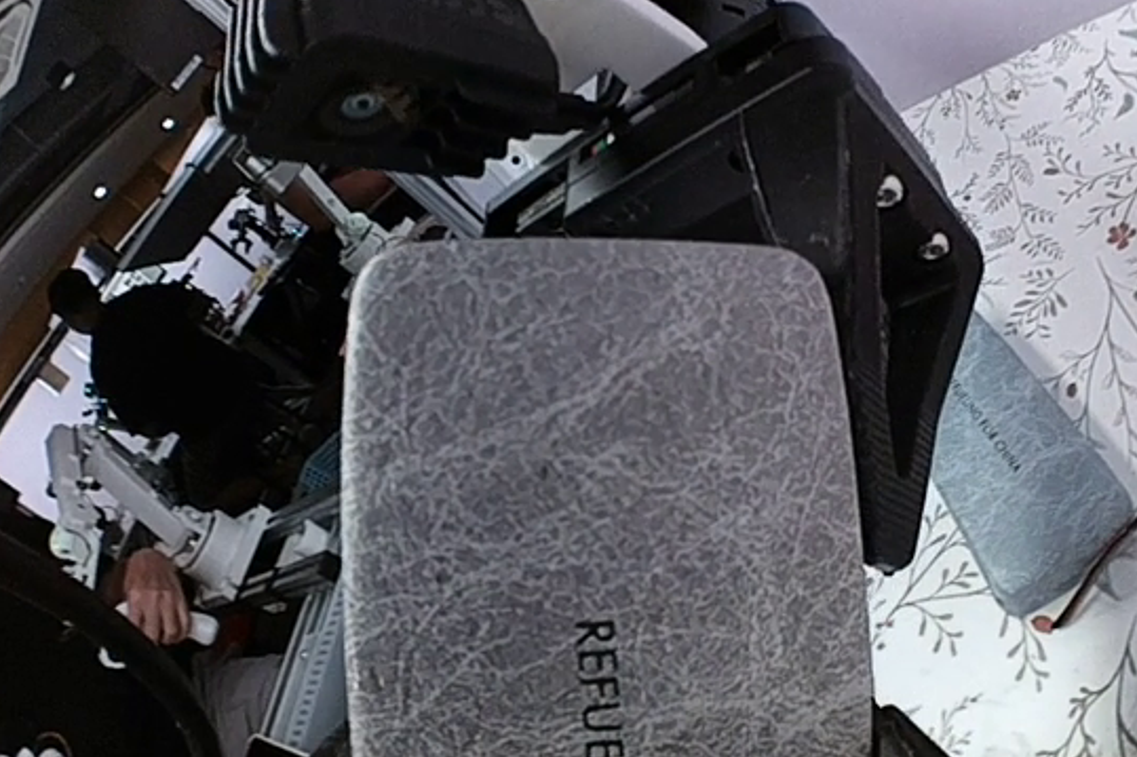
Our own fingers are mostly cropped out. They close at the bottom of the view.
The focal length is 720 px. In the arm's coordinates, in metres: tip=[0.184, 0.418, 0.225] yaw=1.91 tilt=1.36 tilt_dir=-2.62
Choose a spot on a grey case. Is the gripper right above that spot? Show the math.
Grey case: pixel (610, 658)
Spot straight below the gripper: (626, 753)
Error right in the image ≈ 0.016 m (measured parallel to the ground, though from here the point appears left of the landing spot)
Error up in the image ≈ 0.003 m
Image right, in the arm's axes = (cos(yaw), sin(yaw)) = (cos(1.91), sin(1.91)) = (-0.333, 0.943)
Image up, in the arm's axes = (-sin(yaw), cos(yaw)) = (-0.943, -0.333)
Move = error right * image right + error up * image up = 0.016 * (-0.333, 0.943) + 0.003 * (-0.943, -0.333) = (-0.008, 0.014) m
Goal = tip + move = (0.184, 0.418) + (-0.008, 0.014) = (0.176, 0.432) m
Distance to move = sqrt((-0.008)^2 + 0.014^2) = 0.016 m
Lined up (within 0.02 m)? 0.016 < 0.02, so yes
